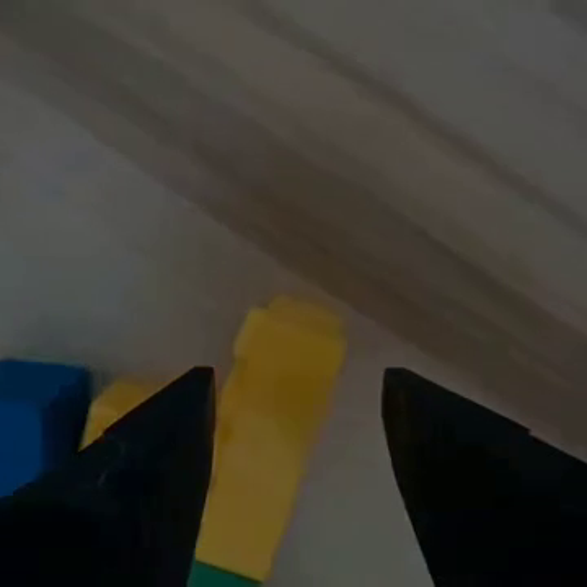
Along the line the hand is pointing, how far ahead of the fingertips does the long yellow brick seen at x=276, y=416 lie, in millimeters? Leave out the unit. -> 8
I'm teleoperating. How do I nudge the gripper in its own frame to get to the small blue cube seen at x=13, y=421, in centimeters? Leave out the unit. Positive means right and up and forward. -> (-7, -2, 2)
